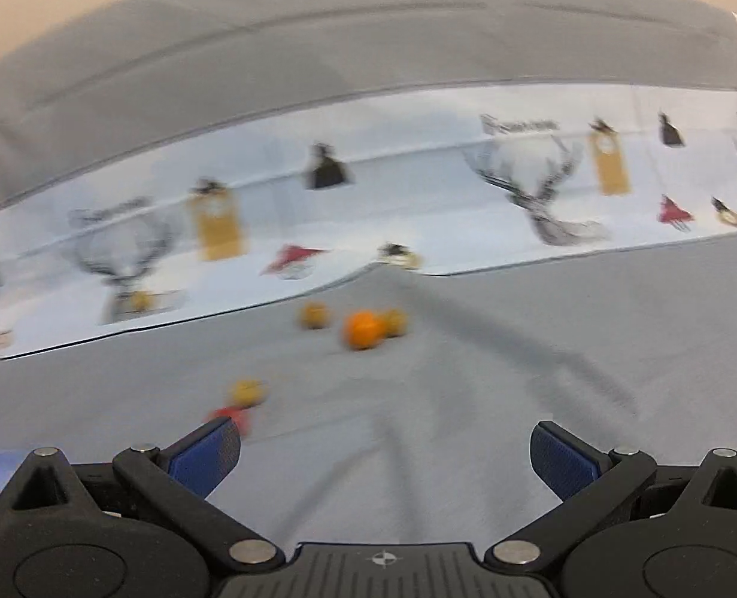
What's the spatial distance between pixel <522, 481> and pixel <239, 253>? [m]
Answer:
0.474 m
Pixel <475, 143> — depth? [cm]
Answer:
59.7 cm
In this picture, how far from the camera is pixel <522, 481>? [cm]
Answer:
28.3 cm
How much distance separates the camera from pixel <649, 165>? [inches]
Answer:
24.6 in
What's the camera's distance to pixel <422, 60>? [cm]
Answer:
55.6 cm
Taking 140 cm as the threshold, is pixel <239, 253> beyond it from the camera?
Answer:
No
